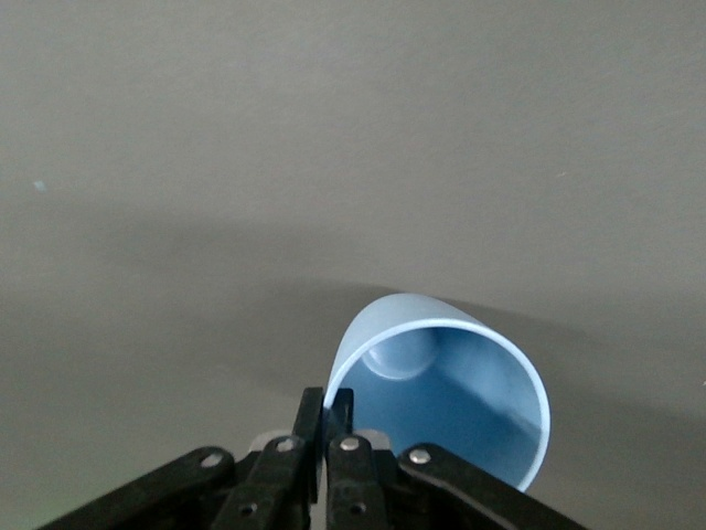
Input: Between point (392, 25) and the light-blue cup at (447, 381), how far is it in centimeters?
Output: approximately 18.8 cm
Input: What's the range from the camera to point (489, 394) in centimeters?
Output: approximately 19.0 cm
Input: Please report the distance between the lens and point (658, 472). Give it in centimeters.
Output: approximately 23.7 cm
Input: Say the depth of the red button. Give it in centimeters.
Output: I can't spot any red button.
